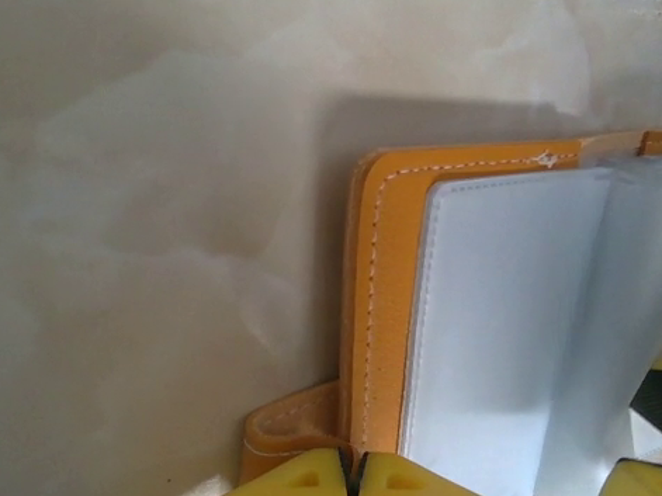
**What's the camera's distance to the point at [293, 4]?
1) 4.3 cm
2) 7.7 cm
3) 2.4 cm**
2

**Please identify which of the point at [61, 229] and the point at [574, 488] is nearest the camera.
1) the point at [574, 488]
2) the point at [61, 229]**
2

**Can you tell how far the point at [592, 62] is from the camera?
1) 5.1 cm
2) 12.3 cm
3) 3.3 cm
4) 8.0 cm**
2

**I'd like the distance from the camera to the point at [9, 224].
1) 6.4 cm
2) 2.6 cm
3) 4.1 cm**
1

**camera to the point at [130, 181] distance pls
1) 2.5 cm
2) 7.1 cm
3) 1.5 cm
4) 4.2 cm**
2

